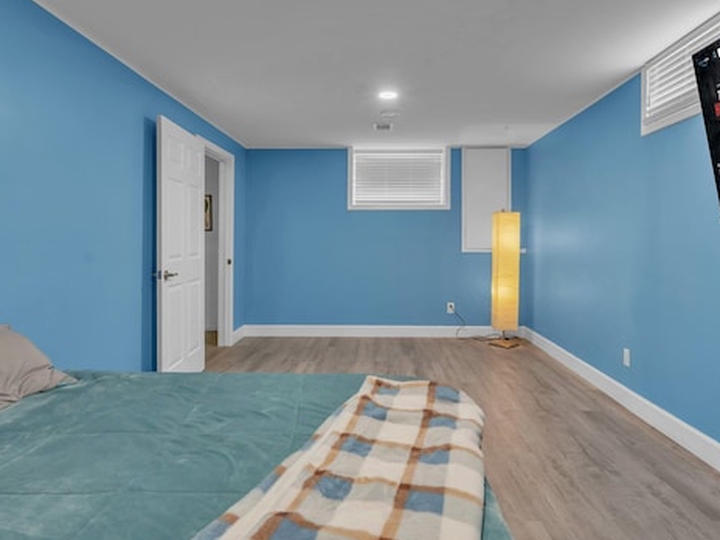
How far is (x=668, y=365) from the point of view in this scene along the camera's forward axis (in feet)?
9.12

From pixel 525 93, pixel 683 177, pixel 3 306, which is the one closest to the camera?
pixel 3 306

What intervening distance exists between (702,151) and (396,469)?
2.68 meters

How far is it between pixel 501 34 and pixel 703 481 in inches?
109

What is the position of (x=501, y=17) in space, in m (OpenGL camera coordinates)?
(0.81, 1.44, -2.24)

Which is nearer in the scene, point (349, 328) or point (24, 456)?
point (24, 456)

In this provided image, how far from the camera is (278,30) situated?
241 cm

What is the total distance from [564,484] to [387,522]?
1809mm

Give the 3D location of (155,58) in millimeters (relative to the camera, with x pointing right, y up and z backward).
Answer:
(-1431, 1496, -2838)

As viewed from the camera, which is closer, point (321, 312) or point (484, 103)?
point (484, 103)

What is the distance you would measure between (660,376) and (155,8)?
3.92 metres

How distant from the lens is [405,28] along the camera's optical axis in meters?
2.38

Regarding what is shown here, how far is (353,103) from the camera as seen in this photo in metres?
3.70

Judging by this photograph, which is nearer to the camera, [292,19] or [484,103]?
[292,19]

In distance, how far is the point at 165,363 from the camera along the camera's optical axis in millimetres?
3363

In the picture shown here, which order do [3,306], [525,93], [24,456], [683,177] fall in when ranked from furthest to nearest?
[525,93]
[683,177]
[3,306]
[24,456]

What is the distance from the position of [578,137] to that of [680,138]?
1.50m

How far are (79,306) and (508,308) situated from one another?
14.2ft

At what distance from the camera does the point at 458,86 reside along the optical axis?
129 inches

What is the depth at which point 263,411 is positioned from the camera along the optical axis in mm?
1497

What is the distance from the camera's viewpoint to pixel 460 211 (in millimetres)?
5478

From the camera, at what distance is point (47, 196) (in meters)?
2.30

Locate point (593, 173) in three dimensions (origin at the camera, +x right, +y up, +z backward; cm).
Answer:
(217, 91, -373)
